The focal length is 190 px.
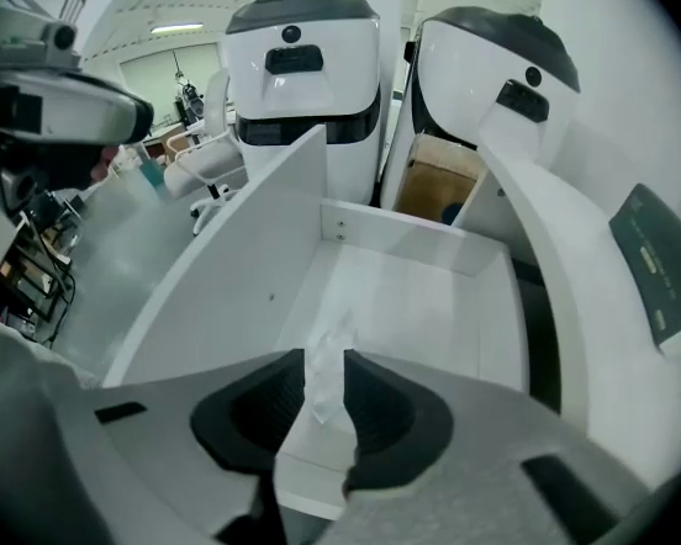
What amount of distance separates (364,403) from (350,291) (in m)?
0.20

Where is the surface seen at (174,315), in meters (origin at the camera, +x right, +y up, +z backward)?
(-0.087, -0.024, -0.076)

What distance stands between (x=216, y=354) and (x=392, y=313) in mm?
231

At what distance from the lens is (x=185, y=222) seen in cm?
109.3

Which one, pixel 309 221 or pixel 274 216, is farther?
pixel 309 221

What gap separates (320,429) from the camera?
0.19 m

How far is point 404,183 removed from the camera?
353 mm

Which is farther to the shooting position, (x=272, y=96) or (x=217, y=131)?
(x=217, y=131)

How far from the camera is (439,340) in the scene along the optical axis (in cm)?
25.5

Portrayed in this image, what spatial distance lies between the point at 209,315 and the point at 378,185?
1012 millimetres

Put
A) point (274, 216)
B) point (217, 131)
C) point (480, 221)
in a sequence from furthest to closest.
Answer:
point (217, 131), point (480, 221), point (274, 216)

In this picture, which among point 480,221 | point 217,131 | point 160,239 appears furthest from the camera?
point 160,239

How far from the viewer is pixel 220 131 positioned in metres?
0.68

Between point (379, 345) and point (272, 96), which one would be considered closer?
point (379, 345)

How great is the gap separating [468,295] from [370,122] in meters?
0.62

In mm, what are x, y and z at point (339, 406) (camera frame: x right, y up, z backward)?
(2, -163, -202)

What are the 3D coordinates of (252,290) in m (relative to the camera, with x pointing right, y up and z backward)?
(-0.076, -0.016, -0.150)

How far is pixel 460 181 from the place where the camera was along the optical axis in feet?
0.96

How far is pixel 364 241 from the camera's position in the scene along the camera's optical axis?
313mm

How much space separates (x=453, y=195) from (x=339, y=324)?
32.0 centimetres

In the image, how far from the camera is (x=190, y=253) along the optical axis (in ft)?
0.28

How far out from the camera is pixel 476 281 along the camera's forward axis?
0.971ft

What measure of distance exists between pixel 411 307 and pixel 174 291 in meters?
0.28
